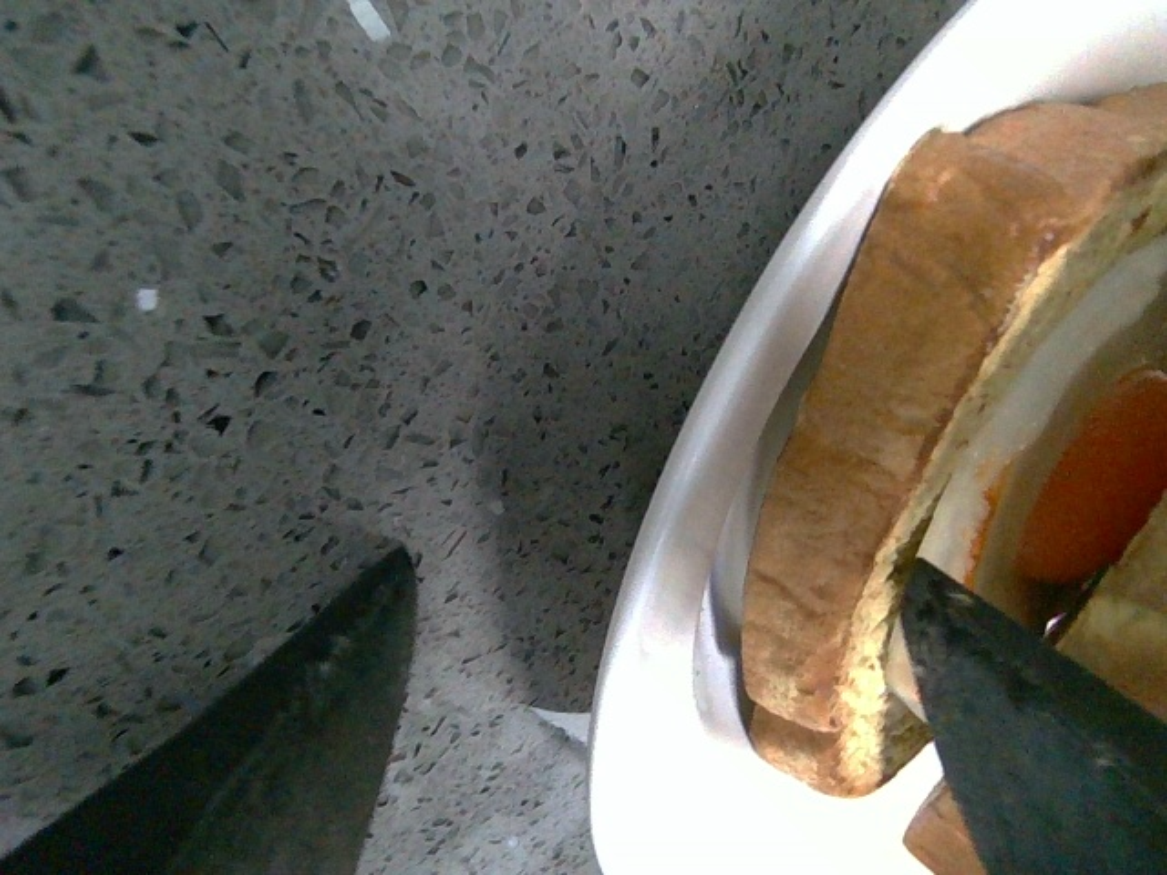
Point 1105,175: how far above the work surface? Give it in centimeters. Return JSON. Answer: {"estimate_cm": 4.1}
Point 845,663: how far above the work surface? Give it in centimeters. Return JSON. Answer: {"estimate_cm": 3.0}
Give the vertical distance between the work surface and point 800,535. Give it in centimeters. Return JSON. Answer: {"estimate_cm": 2.3}
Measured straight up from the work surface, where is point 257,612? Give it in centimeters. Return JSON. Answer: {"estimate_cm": 0.0}
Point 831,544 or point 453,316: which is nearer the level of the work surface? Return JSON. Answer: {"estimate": "point 453,316"}
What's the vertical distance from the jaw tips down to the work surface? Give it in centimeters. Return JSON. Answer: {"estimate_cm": 1.6}
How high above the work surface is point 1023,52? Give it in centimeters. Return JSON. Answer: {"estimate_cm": 3.0}
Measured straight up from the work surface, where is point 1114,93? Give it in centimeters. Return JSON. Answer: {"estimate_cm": 3.0}
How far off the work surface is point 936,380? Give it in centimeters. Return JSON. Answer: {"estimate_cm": 3.7}
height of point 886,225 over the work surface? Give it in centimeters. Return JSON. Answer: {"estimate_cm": 3.0}
